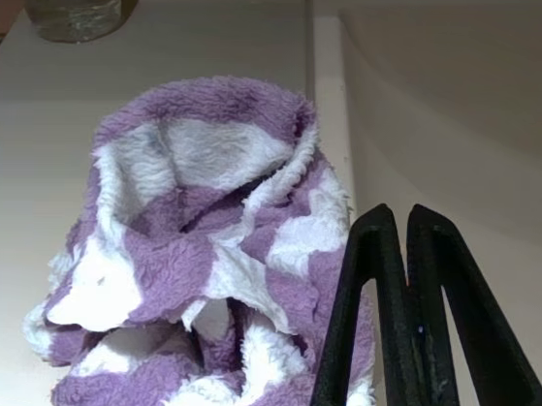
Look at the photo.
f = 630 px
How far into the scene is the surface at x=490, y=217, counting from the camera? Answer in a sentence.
The photo places the surface at x=490, y=217 at a depth of 0.394 metres.
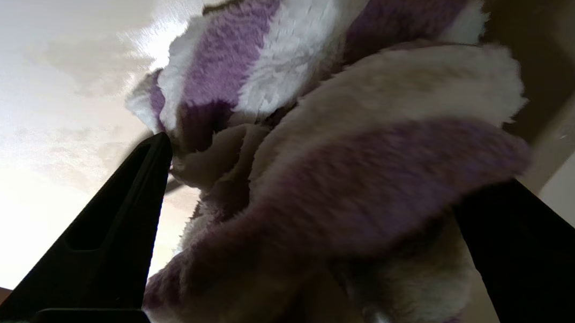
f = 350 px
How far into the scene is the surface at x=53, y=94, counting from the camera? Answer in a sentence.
The photo places the surface at x=53, y=94 at a depth of 0.153 metres.
